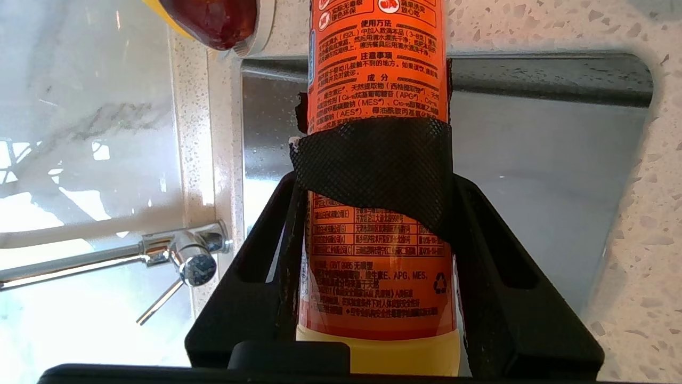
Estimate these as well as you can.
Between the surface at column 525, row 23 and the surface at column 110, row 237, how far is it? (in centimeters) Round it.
About 54 centimeters
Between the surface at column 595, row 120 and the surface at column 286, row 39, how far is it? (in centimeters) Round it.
About 27 centimeters
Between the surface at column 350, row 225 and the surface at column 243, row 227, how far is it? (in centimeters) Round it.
About 40 centimeters
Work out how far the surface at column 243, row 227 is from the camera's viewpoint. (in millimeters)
About 478 millimeters
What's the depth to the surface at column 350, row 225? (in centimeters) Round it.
About 11 centimeters
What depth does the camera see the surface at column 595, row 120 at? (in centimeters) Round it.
About 30 centimeters
